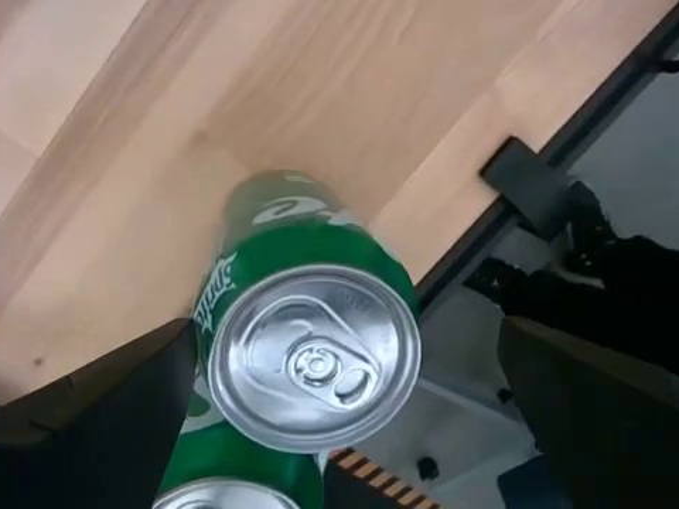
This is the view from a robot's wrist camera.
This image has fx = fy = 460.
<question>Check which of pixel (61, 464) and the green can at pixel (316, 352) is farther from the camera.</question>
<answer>green can at pixel (316, 352)</answer>
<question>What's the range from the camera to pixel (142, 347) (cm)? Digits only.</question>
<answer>8.5</answer>
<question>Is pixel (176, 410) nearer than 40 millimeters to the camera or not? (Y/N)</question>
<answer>N.</answer>
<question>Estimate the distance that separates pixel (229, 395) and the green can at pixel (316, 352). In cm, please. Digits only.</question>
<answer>2.4</answer>
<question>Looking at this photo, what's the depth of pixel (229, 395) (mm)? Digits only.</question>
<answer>110</answer>
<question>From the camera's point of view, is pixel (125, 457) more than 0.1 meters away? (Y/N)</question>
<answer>N.</answer>
